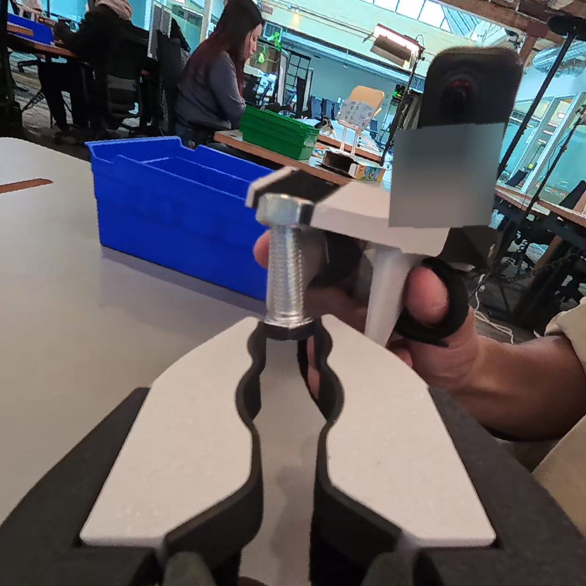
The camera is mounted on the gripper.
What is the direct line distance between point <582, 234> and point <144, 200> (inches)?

102.4 inches

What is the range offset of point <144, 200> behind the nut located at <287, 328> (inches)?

11.5 inches

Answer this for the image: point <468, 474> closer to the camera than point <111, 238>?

yes

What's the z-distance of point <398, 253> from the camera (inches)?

5.2 inches

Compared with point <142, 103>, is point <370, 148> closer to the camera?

yes

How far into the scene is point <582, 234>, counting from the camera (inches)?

90.4 inches

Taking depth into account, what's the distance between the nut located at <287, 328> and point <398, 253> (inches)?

1.7 inches

